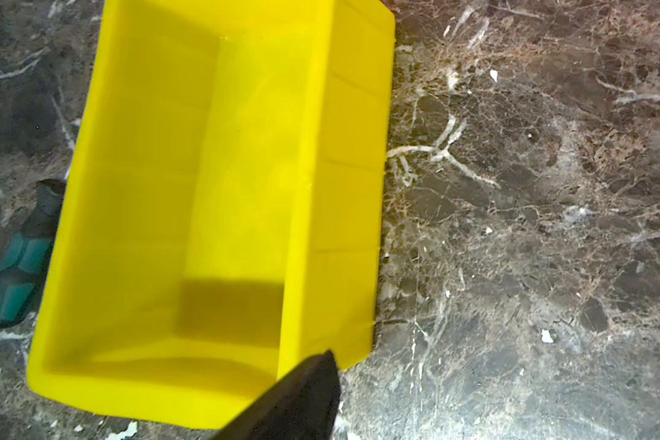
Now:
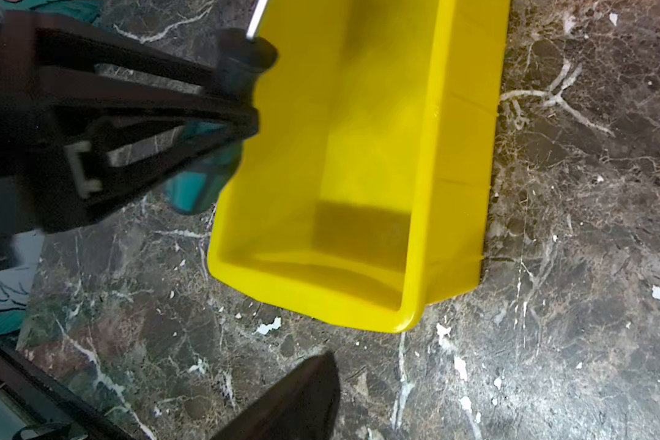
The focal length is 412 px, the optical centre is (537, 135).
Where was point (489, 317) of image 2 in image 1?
[384, 384]
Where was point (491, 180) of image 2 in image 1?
[381, 239]
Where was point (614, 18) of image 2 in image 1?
[494, 75]
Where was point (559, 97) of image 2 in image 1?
[446, 152]
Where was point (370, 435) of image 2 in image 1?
out of view
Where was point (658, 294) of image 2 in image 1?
[547, 337]
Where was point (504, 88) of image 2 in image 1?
[390, 144]
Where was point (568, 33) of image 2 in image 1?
[452, 89]
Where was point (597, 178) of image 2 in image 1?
[486, 229]
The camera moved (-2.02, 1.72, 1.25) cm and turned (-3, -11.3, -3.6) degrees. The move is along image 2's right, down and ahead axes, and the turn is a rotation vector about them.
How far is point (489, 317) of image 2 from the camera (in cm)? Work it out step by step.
Match in image 1: (384, 384)
Lens distortion: small, but non-square pixels can throw off triangulation
Depth by eye ≈ 26.5 cm
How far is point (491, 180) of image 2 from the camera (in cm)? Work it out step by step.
Match in image 1: (381, 239)
Lens distortion: small, but non-square pixels can throw off triangulation
Depth by eye ≈ 27.9 cm
